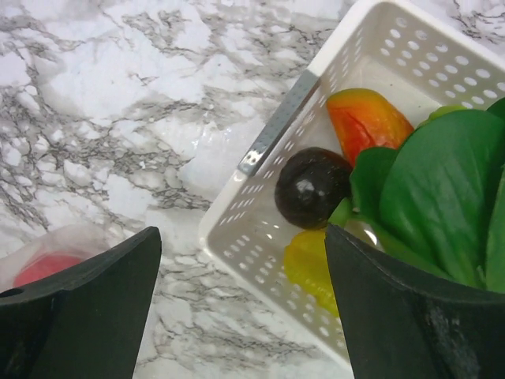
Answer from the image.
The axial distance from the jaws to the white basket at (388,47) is 0.151 m.
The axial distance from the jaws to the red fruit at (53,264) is 0.064 m.
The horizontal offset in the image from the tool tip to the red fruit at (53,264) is 0.197 m left.
